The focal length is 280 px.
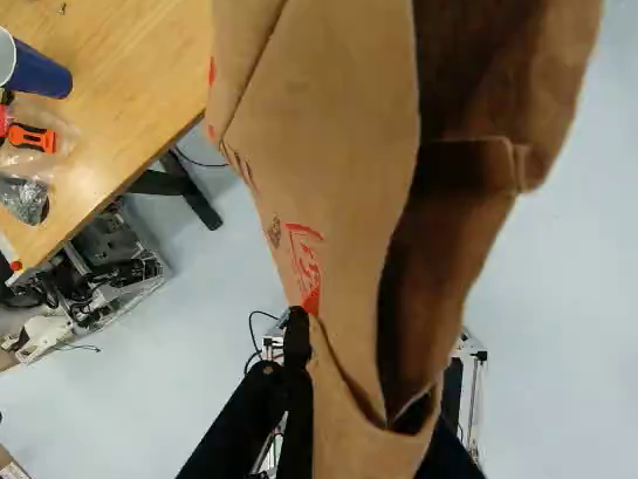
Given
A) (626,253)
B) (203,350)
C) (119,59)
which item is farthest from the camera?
(203,350)

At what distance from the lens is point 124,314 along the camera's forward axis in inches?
56.55

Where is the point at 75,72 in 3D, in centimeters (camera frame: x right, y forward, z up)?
(-47.5, 56.2, 32.7)

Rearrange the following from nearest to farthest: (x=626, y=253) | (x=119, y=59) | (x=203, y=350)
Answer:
(x=119, y=59) → (x=626, y=253) → (x=203, y=350)

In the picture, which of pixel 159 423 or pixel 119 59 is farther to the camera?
pixel 159 423

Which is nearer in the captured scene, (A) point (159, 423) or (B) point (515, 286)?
(B) point (515, 286)

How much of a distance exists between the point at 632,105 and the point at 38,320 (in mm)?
2210

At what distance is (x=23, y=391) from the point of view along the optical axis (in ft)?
5.374

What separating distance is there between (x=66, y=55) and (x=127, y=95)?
15.6 centimetres

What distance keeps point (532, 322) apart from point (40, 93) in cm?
163.2

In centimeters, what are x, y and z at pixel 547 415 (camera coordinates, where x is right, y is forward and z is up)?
(99.3, 113.2, -76.4)

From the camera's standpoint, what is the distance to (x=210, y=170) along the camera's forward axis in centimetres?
127.3

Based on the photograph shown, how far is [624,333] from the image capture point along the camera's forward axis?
104.6 centimetres

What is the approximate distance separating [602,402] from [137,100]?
1899 mm

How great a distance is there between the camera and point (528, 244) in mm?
1077

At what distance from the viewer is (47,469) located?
1697mm

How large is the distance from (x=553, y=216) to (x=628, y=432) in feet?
3.368

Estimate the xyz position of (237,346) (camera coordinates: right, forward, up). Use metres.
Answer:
(-0.396, 1.352, -0.517)

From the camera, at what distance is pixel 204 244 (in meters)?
1.316

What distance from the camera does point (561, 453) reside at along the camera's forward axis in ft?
3.728

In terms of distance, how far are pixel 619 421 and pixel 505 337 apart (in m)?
0.631

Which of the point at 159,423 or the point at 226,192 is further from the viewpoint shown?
the point at 159,423

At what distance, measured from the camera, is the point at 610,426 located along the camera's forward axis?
1.091 metres
